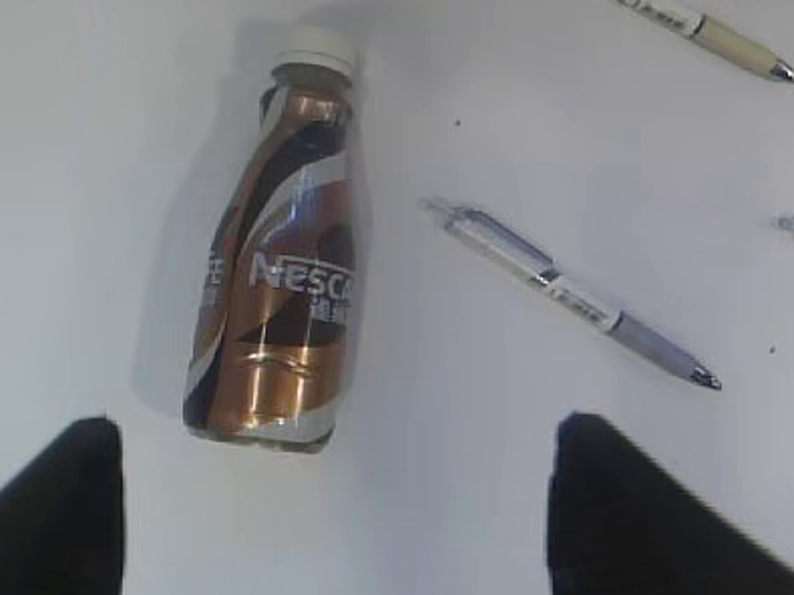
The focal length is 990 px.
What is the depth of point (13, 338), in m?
0.395
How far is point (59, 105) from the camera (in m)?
0.408
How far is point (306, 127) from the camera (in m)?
0.378
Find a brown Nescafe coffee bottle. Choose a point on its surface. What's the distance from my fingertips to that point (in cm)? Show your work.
Where the fingertips would meet: at (340, 486), depth ≈ 12.0 cm
Brown Nescafe coffee bottle: at (264, 380), depth ≈ 35.0 cm
Forward = object depth − fingertip depth = 35.0 − 12.0 = 23.0 cm
Right of the fingertips ≈ -2.3 cm
Down from the fingertips ≈ 2.3 cm
Straight-line distance = √(forward² + right² + down²) = √(23.0² + (-2.3)² + 2.3²) = 23.2 cm
